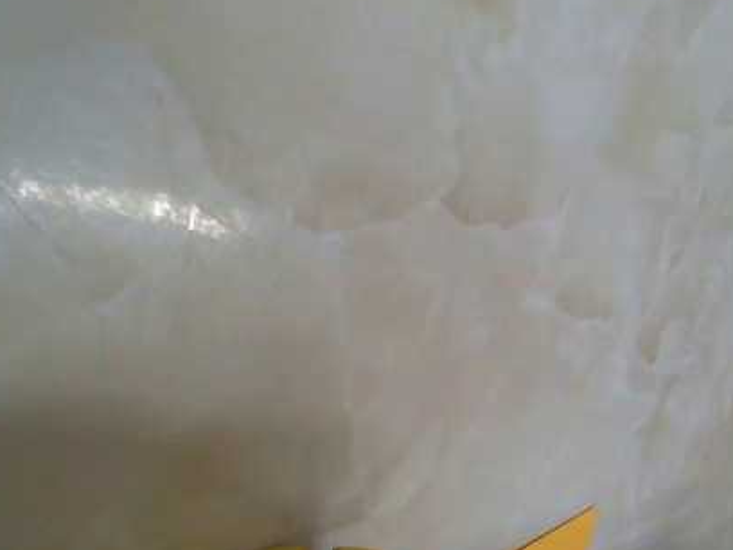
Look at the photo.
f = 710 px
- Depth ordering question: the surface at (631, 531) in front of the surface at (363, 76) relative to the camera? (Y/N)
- N.
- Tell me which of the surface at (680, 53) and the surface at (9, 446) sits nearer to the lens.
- The surface at (9, 446).
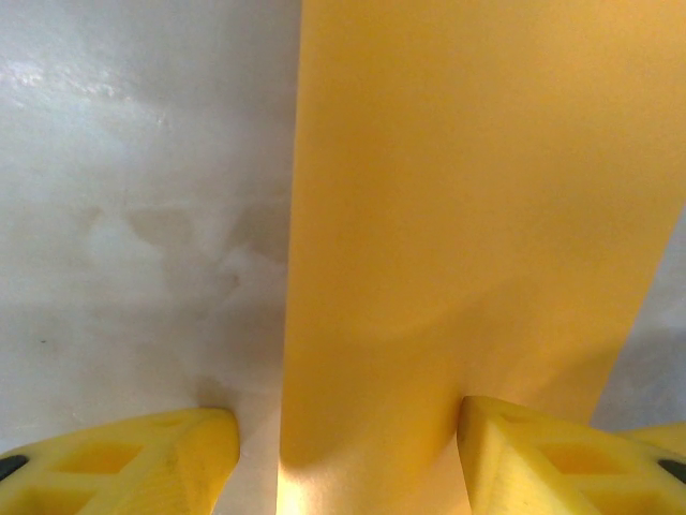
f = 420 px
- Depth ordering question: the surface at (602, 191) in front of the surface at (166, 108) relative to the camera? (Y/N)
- N.
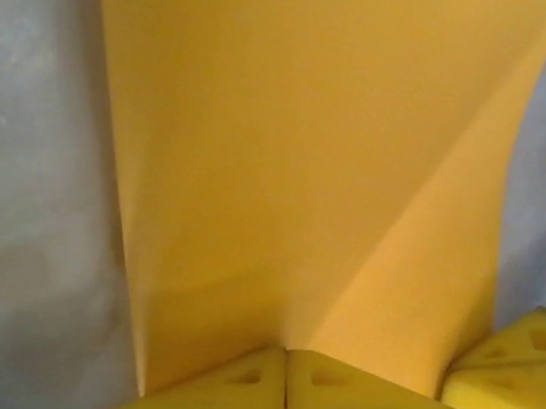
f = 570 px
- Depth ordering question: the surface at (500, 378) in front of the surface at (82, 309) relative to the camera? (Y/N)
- N.
